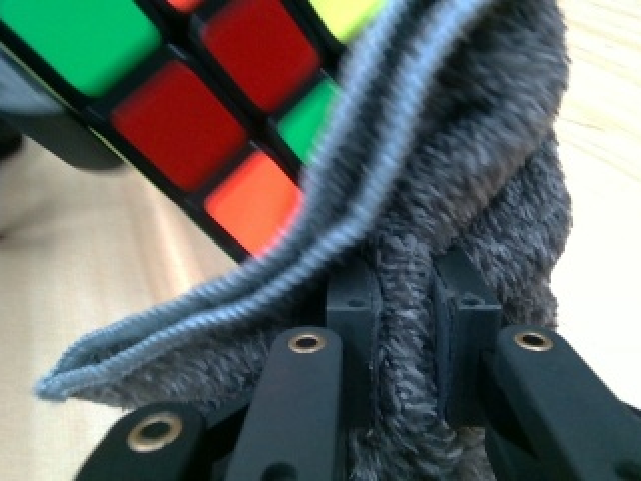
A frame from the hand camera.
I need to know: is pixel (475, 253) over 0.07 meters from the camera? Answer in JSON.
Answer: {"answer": true}
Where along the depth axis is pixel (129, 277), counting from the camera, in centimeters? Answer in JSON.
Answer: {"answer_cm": 24.4}
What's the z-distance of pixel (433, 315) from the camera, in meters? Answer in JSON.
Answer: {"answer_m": 0.081}
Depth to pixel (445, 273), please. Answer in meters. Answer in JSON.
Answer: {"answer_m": 0.081}
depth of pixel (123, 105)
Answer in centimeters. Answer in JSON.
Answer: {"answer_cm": 9.8}
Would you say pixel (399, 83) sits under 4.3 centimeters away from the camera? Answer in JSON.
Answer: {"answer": false}
